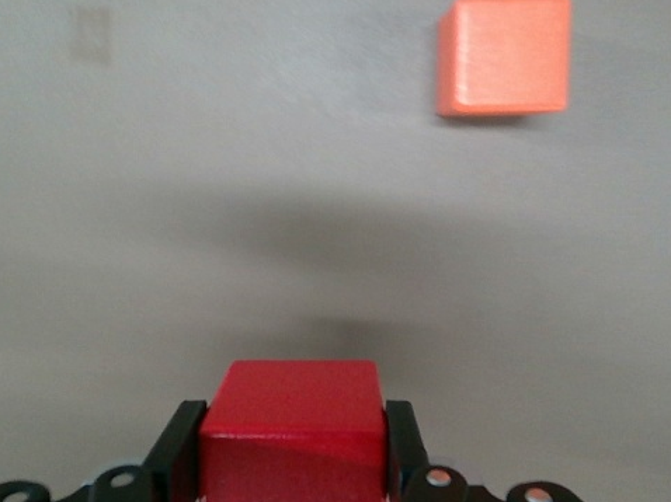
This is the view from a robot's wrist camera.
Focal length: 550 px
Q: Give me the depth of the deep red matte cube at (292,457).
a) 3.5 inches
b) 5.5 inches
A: b
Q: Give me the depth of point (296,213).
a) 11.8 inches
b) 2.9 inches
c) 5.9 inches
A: a
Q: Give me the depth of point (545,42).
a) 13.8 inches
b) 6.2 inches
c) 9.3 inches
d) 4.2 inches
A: c
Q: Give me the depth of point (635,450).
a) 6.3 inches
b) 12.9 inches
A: b
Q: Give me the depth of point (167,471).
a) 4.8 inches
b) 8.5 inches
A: a
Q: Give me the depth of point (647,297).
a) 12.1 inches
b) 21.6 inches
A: a
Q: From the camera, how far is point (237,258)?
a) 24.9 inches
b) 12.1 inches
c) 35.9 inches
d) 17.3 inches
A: b
